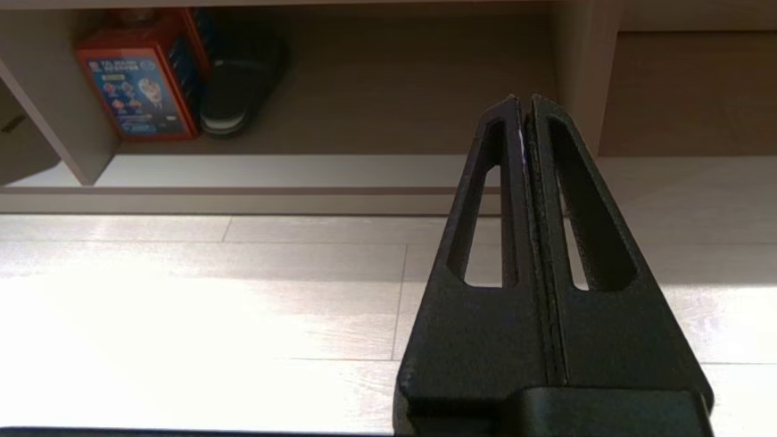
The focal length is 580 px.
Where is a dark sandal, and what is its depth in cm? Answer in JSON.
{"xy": [243, 83], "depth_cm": 103.3}
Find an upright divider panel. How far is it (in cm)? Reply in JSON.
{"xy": [582, 45], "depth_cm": 75.0}
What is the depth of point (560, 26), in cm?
101.6
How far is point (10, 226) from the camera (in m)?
0.994
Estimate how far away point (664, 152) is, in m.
1.043
